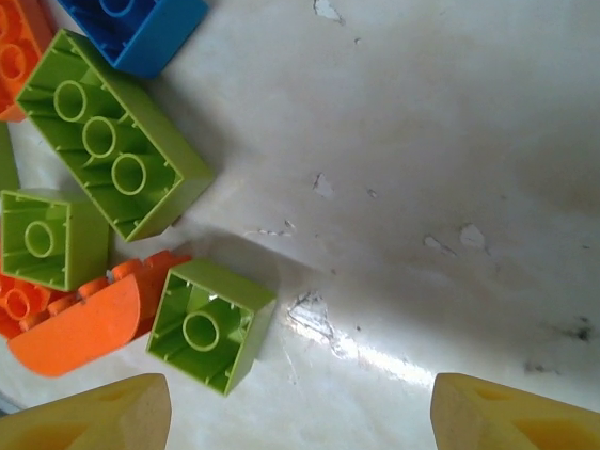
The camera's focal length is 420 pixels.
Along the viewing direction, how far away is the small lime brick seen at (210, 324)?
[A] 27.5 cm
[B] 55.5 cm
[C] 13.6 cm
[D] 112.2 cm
[C]
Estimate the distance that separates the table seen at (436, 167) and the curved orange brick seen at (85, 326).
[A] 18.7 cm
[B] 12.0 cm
[B]
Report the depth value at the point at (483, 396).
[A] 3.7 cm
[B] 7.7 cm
[B]
